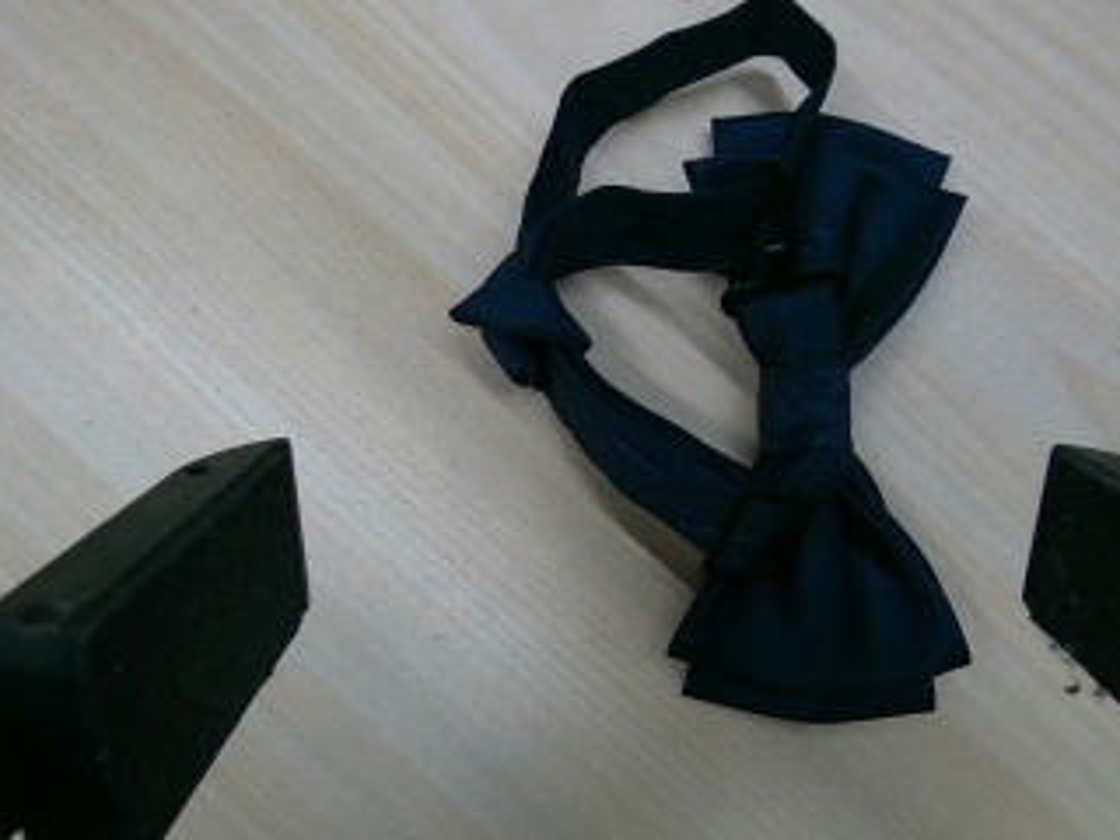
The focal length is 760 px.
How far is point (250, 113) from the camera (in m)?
0.163
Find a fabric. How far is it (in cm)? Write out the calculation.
Position in the image: (817, 638)
Edges: (595, 70), (963, 662)
Size in pixels = √((963 - 595)² + (662 - 70)²) = 697 px
Actual size ≈ 13.7 cm
Distance = focal length × actual size / size in pixels = 760 × 13.7 / 697 = 14.9 cm
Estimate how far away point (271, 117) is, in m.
0.163
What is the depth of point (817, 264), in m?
0.145
